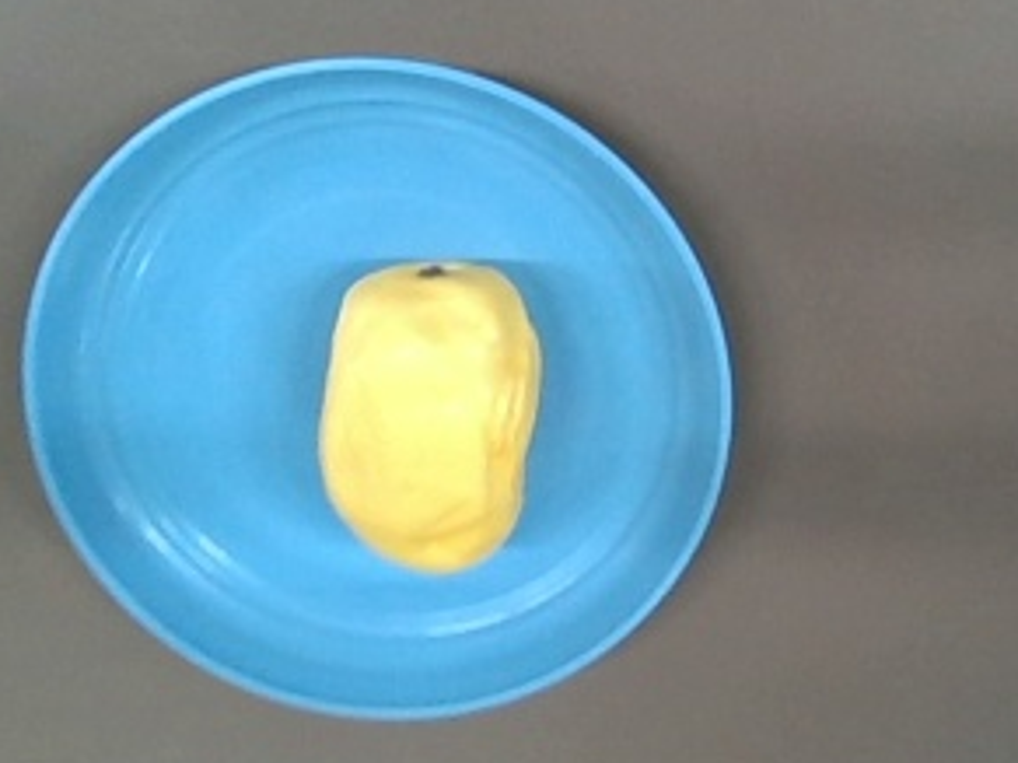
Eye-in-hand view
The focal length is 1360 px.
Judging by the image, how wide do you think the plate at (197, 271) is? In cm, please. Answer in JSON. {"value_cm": 20.0}
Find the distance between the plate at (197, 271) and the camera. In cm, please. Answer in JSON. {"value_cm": 38.7}
